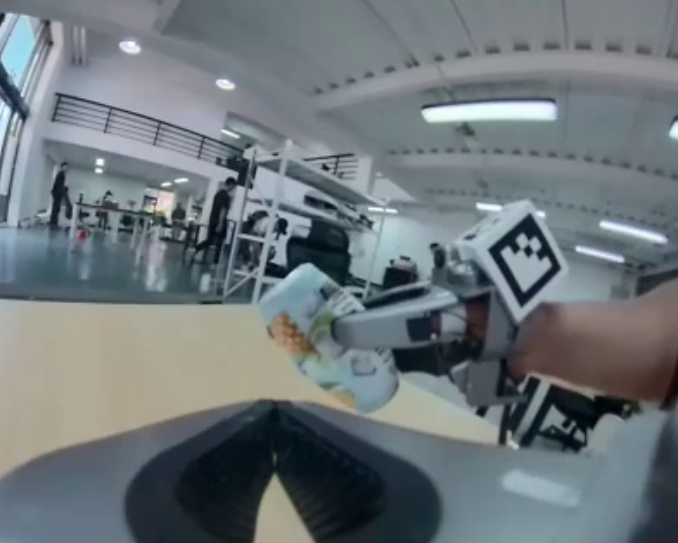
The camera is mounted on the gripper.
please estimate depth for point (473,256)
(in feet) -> approx. 0.7 ft
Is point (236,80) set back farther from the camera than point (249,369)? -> yes
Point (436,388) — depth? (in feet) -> approx. 7.9 ft
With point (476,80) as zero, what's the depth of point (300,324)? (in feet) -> approx. -5.0 ft
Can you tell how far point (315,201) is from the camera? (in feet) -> approx. 9.0 ft
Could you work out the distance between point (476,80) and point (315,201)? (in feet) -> approx. 6.0 ft
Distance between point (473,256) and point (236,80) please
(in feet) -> approx. 9.5 ft
